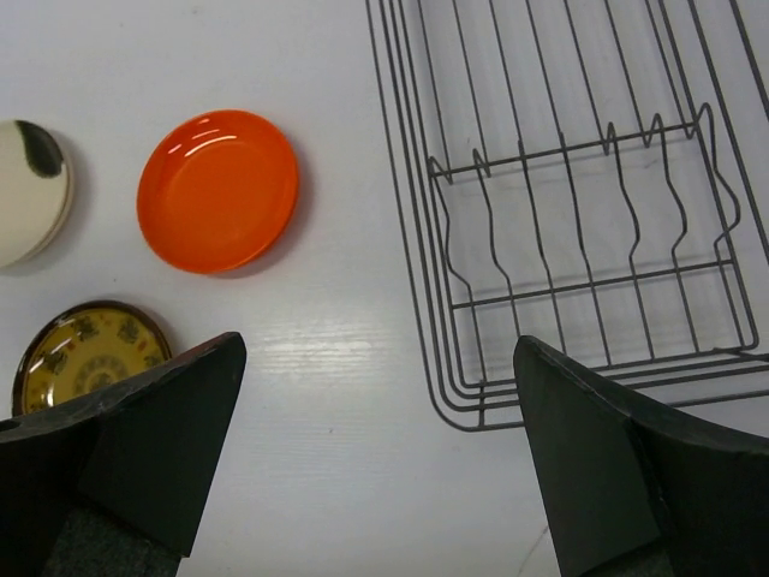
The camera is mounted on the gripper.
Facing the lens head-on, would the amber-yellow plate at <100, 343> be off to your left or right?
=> Right
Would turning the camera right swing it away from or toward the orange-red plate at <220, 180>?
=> Away from
